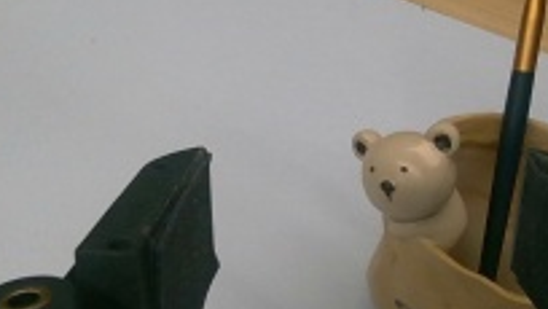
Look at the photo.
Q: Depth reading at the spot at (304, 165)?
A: ~298 millimeters
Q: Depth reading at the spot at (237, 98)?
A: ~335 millimeters
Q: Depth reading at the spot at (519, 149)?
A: ~190 millimeters
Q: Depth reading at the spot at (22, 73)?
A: ~373 millimeters
